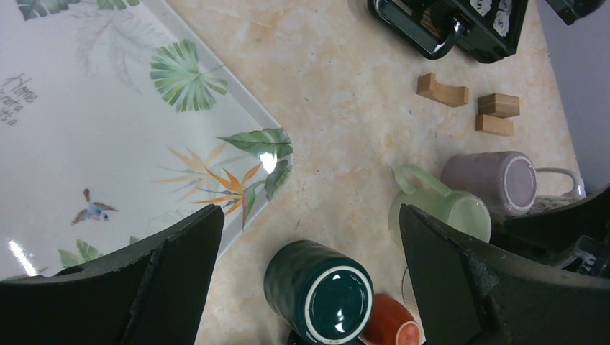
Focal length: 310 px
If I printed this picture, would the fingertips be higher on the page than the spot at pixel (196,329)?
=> Yes.
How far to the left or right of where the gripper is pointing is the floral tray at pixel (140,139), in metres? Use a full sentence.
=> Compared with the fingertips, the floral tray at pixel (140,139) sits off to the side by 0.156 metres to the left.
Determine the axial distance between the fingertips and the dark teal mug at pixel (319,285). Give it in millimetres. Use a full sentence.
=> To be level with the dark teal mug at pixel (319,285), the gripper must still advance 17 millimetres.
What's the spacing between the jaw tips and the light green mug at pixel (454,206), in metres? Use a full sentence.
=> The distance from the fingertips to the light green mug at pixel (454,206) is 0.244 metres.
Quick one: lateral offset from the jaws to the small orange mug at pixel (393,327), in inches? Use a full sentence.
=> The side-to-side move that centers the gripper on the small orange mug at pixel (393,327) is 3.6 inches to the right.
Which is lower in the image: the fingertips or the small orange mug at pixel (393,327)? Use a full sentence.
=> The small orange mug at pixel (393,327) is lower in the image.
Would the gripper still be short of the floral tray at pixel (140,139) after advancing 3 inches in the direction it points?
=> Yes.
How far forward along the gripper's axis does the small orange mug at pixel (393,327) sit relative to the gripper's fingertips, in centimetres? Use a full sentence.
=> The fingertips would come level with the small orange mug at pixel (393,327) after a forward move of 0.9 centimetres.
